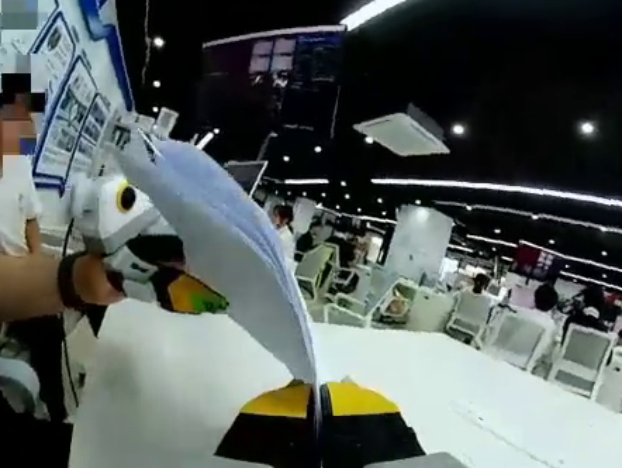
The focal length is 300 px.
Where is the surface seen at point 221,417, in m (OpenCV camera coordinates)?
(-0.103, 0.205, 0.276)

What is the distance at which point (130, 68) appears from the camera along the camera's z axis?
3215 millimetres

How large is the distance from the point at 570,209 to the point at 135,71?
7538mm

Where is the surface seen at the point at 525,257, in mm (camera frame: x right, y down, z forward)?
(2170, 205, 2422)

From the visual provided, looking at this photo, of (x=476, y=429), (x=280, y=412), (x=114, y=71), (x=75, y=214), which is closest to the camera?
(x=280, y=412)

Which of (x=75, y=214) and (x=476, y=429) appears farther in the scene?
(x=476, y=429)

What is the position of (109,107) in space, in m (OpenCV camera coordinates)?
(-2.836, -1.813, 3.178)

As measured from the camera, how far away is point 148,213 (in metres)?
0.27

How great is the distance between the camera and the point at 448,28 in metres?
1.85

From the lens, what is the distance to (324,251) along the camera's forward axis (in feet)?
10.10

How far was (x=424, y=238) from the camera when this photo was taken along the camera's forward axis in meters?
5.46

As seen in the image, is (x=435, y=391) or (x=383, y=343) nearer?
(x=435, y=391)

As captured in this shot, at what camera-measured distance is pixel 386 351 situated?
27.36 inches

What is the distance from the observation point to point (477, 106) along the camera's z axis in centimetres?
270.2

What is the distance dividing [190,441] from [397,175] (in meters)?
5.38

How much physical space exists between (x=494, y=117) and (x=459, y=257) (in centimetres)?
351.0

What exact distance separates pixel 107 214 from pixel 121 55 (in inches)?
157.12

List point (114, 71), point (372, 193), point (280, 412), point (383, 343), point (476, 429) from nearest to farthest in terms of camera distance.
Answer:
point (280, 412) → point (476, 429) → point (383, 343) → point (114, 71) → point (372, 193)

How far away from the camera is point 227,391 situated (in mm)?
338

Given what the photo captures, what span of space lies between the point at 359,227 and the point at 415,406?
518.1 centimetres

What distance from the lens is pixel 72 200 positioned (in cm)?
21.1

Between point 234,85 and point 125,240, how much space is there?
85.3 centimetres
